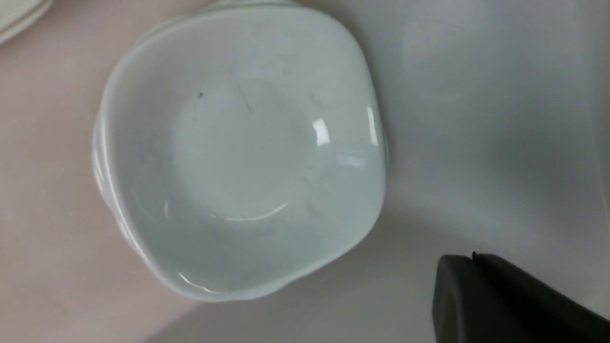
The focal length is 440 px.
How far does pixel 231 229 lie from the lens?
222 millimetres

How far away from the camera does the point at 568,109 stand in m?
0.151

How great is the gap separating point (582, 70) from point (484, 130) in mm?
49

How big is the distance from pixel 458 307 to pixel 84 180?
0.600 ft

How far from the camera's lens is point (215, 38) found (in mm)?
190

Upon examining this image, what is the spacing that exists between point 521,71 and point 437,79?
0.042 m

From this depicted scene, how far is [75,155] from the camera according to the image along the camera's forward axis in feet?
0.682

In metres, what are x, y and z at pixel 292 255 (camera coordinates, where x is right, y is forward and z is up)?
(-0.006, 0.221, -0.043)

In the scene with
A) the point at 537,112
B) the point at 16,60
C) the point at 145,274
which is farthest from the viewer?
the point at 145,274

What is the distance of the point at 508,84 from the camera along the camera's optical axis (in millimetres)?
166

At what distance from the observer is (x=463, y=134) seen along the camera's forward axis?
0.199 m

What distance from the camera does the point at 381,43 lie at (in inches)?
8.50

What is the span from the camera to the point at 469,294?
96 millimetres

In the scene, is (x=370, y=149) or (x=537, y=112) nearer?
(x=537, y=112)

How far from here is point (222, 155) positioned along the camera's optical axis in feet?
0.733

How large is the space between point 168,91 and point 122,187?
4.6 centimetres

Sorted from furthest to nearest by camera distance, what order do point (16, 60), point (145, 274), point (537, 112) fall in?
point (145, 274) → point (16, 60) → point (537, 112)

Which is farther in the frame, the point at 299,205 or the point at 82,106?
the point at 299,205

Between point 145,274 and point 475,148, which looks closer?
point 475,148

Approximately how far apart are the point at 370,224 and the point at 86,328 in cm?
15.4

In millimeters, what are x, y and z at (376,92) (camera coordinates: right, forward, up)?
(39, 238, 43)

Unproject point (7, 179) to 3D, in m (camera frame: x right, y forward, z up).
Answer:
(-0.134, 0.198, -0.004)

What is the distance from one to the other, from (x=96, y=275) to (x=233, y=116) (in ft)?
0.346
